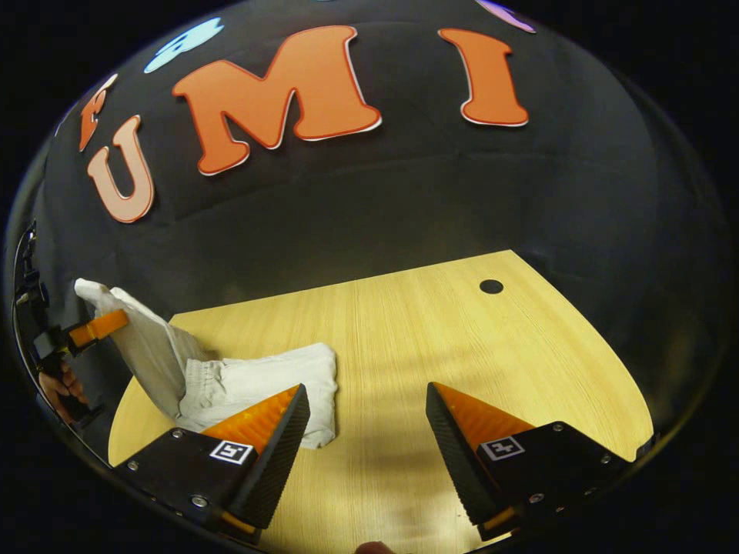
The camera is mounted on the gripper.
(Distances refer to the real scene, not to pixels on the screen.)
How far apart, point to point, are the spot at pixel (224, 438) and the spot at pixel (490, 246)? 68.9 centimeters
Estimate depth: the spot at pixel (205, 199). 44.1 centimeters
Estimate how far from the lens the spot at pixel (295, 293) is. 67.5 centimeters
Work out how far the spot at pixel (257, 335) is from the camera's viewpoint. 54.6 centimeters
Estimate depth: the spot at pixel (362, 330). 49.8 centimeters
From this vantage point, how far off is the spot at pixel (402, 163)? 44.0 centimeters
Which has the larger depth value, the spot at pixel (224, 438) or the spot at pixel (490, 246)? the spot at pixel (490, 246)
